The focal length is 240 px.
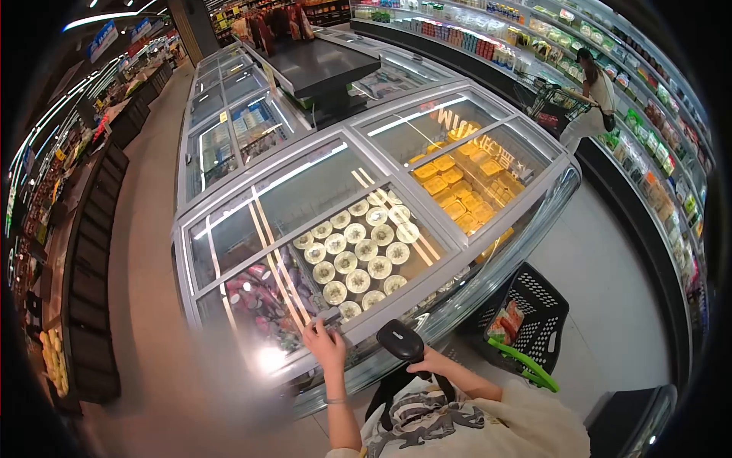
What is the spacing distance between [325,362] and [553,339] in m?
1.00

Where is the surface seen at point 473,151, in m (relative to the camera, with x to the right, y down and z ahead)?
(0.582, -0.421, 1.122)

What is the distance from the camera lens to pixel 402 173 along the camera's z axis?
0.72 meters

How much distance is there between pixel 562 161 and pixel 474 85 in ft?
2.14

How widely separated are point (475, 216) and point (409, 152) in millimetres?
467

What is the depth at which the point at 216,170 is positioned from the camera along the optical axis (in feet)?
4.25

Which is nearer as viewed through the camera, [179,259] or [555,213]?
[179,259]

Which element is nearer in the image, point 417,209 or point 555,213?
point 417,209

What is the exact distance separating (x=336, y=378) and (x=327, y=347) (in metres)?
0.07

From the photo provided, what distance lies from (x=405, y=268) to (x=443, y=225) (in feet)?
1.58

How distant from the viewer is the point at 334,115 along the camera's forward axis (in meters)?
0.86

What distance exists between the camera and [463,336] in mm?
1141

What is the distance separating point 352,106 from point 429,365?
974 mm

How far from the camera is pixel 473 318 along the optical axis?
3.564 feet

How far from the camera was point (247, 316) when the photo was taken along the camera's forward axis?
0.86 meters

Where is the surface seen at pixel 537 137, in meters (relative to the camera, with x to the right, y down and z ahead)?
(0.854, -0.458, 0.869)

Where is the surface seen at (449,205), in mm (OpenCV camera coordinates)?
(424, -123, 1138)

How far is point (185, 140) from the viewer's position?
1063mm

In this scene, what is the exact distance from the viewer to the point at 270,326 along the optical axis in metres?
0.88

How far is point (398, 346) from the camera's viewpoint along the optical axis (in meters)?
0.42
